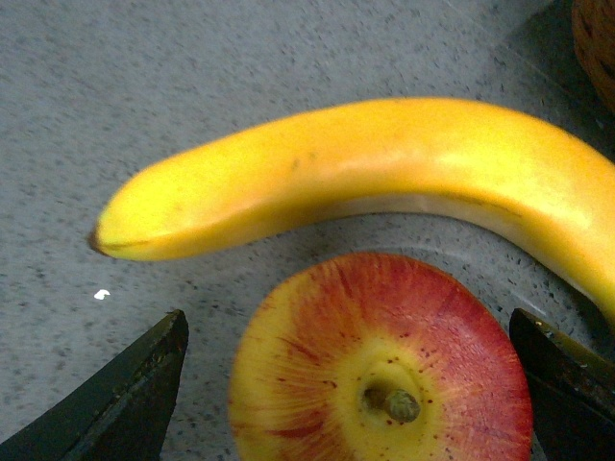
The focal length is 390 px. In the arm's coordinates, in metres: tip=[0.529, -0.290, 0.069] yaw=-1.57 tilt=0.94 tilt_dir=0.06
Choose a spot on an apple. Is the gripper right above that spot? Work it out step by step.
Apple: pixel (370, 357)
Spot straight below the gripper: (340, 316)
Gap right in the picture ≈ 0.005 m
Gap up in the picture ≈ -0.013 m
Picture right, in the arm's axes = (cos(yaw), sin(yaw)) = (cos(-1.57), sin(-1.57)) = (0.001, -1.000)
Picture up, in the arm's axes = (-sin(yaw), cos(yaw)) = (1.000, 0.001)
Move = gap right × picture right + gap up × picture up = 0.005 × (0.001, -1.000) + (-0.013) × (1.000, 0.001) = (-0.013, -0.005) m
Goal = tip + move = (0.529, -0.290) + (-0.013, -0.005) = (0.516, -0.295) m
Distance to move = √((-0.013)² + (-0.005)²) = 0.014 m
Lined up (within 0.02 m)? 0.014 < 0.02, so yes
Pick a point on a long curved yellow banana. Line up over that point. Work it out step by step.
Long curved yellow banana: pixel (487, 165)
Spot straight below the gripper: (340, 316)
Gap right in the picture ≈ 0.045 m
Gap up in the picture ≈ 0.044 m
Picture right, in the arm's axes = (cos(yaw), sin(yaw)) = (cos(-1.57), sin(-1.57)) = (0.001, -1.000)
Picture up, in the arm's axes = (-sin(yaw), cos(yaw)) = (1.000, 0.001)
Move = gap right × picture right + gap up × picture up = 0.045 × (0.001, -1.000) + 0.044 × (1.000, 0.001) = (0.044, -0.045) m
Goal = tip + move = (0.529, -0.290) + (0.044, -0.045) = (0.573, -0.335) m
Distance to move = √(0.044² + (-0.045)²) = 0.063 m
Lined up before moving (within 0.02 m)? 0.063 ≥ 0.02, so no
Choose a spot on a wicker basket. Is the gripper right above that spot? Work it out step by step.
Wicker basket: pixel (592, 14)
Spot straight below the gripper: (340, 316)
Gap right in the picture ≈ 0.098 m
Gap up in the picture ≈ 0.115 m
Picture right, in the arm's axes = (cos(yaw), sin(yaw)) = (cos(-1.57), sin(-1.57)) = (0.001, -1.000)
Picture up, in the arm's axes = (-sin(yaw), cos(yaw)) = (1.000, 0.001)
Move = gap right × picture right + gap up × picture up = 0.098 × (0.001, -1.000) + 0.115 × (1.000, 0.001) = (0.115, -0.098) m
Goal = tip + move = (0.529, -0.290) + (0.115, -0.098) = (0.644, -0.388) m
Distance to move = √(0.115² + (-0.098)²) = 0.151 m
Lined up (within 0.02 m)? 0.151 ≥ 0.02, so no
